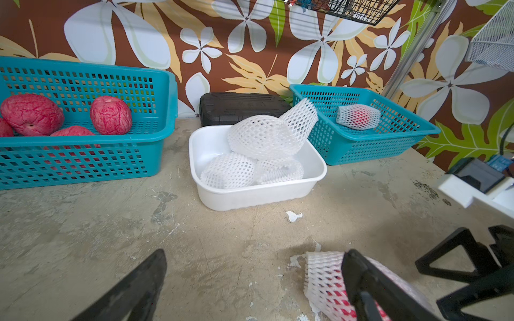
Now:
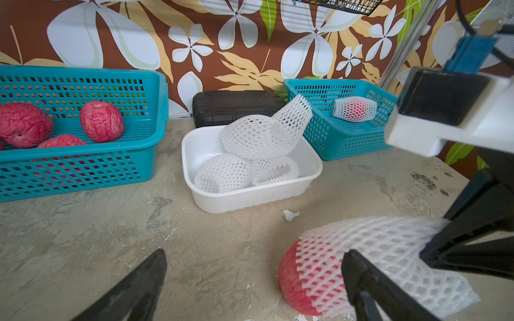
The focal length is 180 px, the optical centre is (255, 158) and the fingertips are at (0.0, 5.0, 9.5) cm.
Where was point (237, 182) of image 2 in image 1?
[242, 181]
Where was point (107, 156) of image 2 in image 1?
[117, 148]
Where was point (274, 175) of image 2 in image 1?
[280, 174]
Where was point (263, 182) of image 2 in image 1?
[268, 181]
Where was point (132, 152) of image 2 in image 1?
[141, 145]
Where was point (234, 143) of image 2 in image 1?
[240, 142]
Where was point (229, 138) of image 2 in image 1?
[235, 137]
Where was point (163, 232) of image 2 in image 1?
[168, 227]
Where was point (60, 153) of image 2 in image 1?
[71, 141]
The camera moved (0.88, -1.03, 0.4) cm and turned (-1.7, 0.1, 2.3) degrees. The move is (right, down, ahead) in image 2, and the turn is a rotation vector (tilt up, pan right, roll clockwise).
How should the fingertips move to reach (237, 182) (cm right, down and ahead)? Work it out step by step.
Same point in image 1: (242, 181)
Lens distortion: small
Corrected for the turn = (242, 181) rotated by (1.7, -0.1, -2.3) degrees = (243, 176)
Disparity in x = 243 - 237 = 6 px, too small to triangulate
Depth by eye ≈ 28.0 cm
Right of the camera ≈ -2.9 cm
Down from the camera ≈ 3.5 cm
Offset = (right, down, depth) - fingertips = (-2.9, 3.5, 28.0) - (0.0, 5.0, 9.5) = (-2.9, -1.5, 18.5) cm
Between the fingers? no
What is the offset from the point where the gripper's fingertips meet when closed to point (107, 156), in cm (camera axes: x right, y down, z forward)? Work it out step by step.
Same point in image 1: (117, 148)
Lens distortion: small
Corrected for the turn = (117, 148) rotated by (1.7, -0.1, -2.3) degrees = (116, 148)
Disparity in x = 116 - 107 = 9 px, too small to triangulate
Depth by eye ≈ 24.7 cm
Right of the camera = (x - centre x) × depth / focal length = (107 - 255) × 24.7 / 180 = -20.3 cm
Down from the camera = (y - centre y) × depth / focal length = (156 - 158) × 24.7 / 180 = -0.3 cm
Offset = (right, down, depth) - fingertips = (-20.3, -0.3, 24.7) - (0.0, 5.0, 9.5) = (-20.3, -5.3, 15.2) cm
Between the fingers? no
